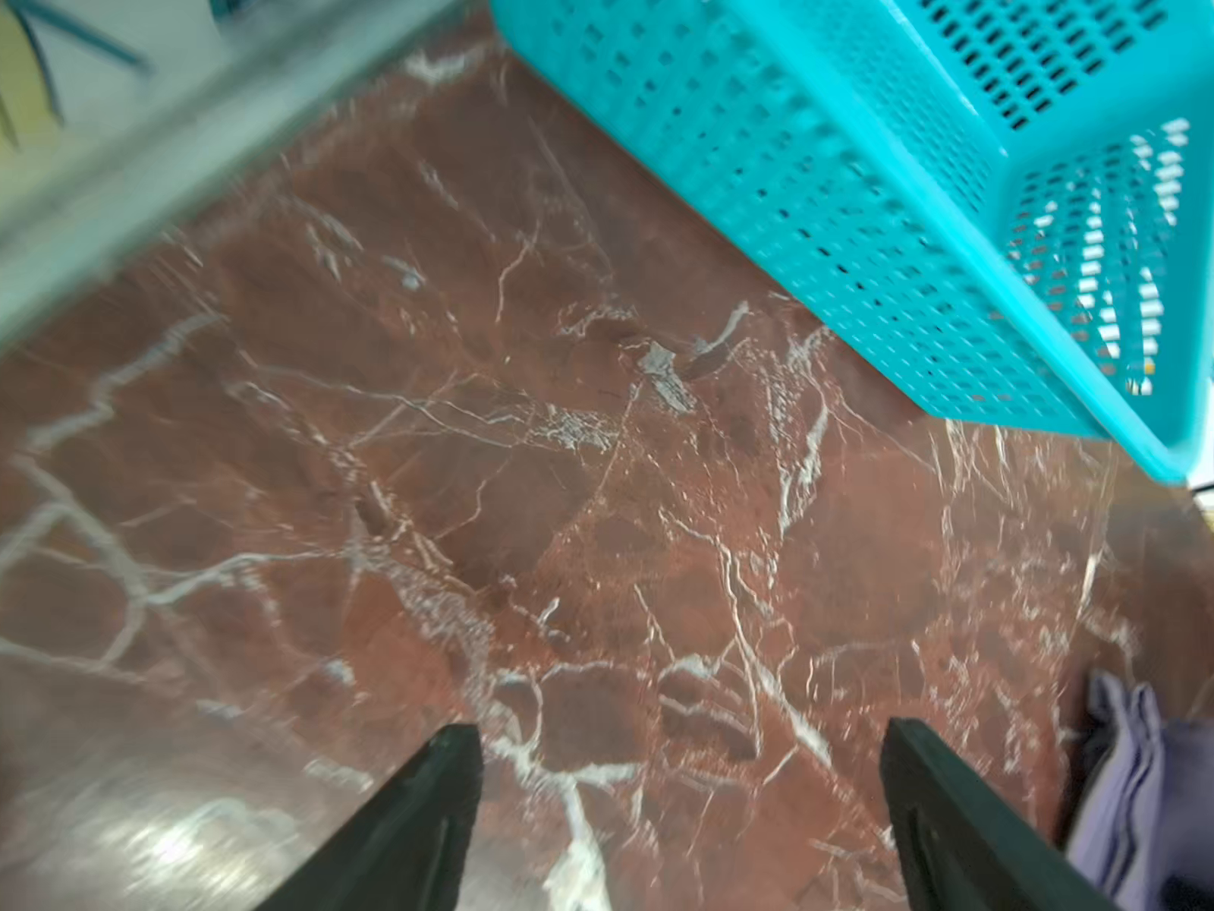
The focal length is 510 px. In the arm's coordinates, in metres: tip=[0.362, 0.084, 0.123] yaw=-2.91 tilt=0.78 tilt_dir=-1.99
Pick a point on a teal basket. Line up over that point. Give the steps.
Teal basket: pixel (860, 158)
Where the gripper would land: (531, 632)
Error right in the picture ~ 0.064 m
Error up in the picture ~ 0.135 m
Picture right, in the arm's axes = (cos(yaw), sin(yaw)) = (cos(-2.91), sin(-2.91)) = (-0.973, -0.230)
Picture up, in the arm's axes = (-sin(yaw), cos(yaw)) = (0.230, -0.973)
Move = error right * picture right + error up * picture up = 0.064 * (-0.973, -0.230) + 0.135 * (0.230, -0.973) = (-0.031, -0.146) m
New position = tip + move = (0.362, 0.084) + (-0.031, -0.146) = (0.331, -0.062) m
Distance to move = sqrt((-0.031)**2 + (-0.146)**2) = 0.149 m
Lined up before moving (within 0.02 m)? 0.149 >= 0.02, so no
